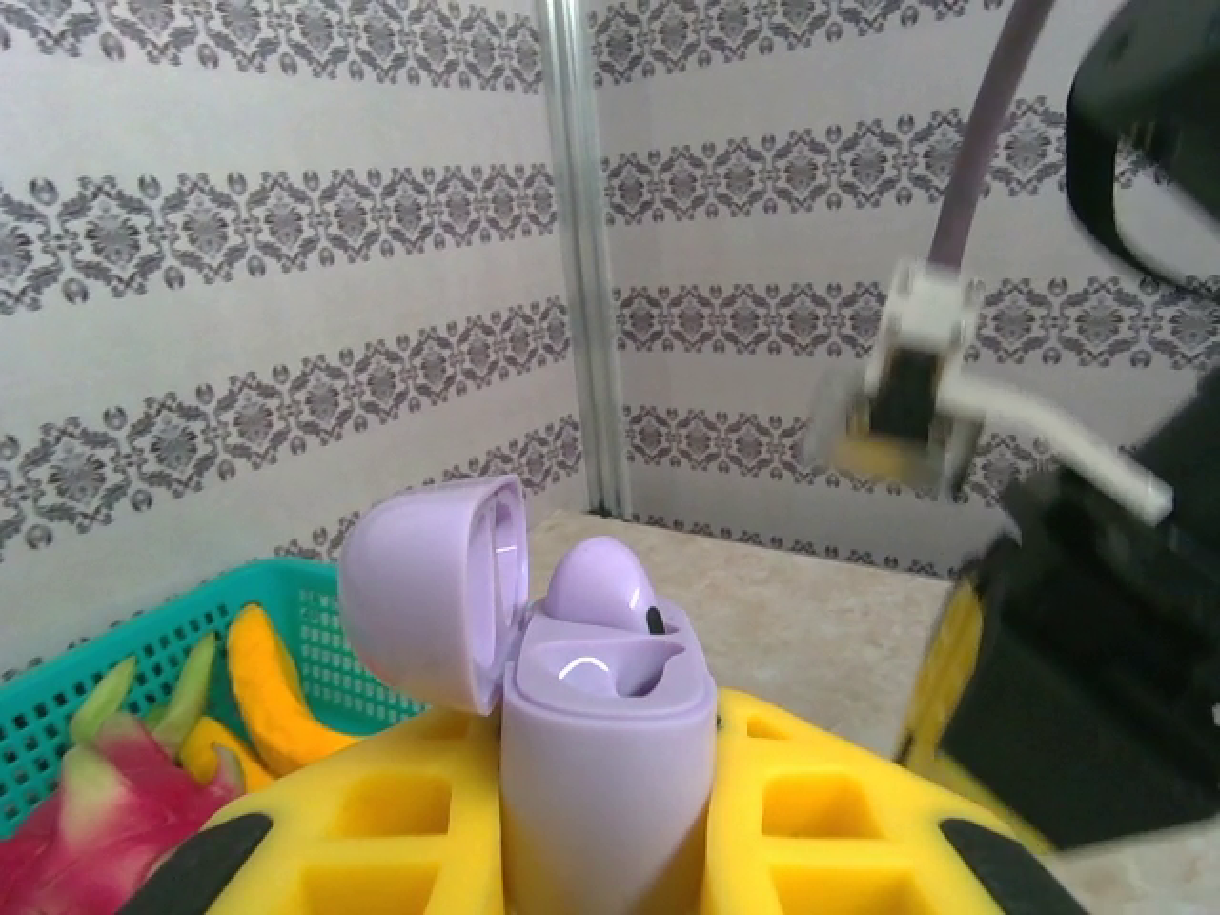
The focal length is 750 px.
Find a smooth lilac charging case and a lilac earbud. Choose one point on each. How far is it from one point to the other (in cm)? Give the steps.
Smooth lilac charging case: pixel (607, 725), depth ≈ 6.0 cm
Lilac earbud: pixel (599, 582), depth ≈ 8.8 cm
Gap across the image ≈ 0.7 cm
Depth gap = 8.8 - 6.0 = 2.8 cm
Straight-line distance = √(gap across the image² + depth gap²) = √(0.7² + 2.8²) = 2.9 cm
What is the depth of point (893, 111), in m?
0.614
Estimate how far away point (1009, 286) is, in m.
0.608
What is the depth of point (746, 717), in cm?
7.9
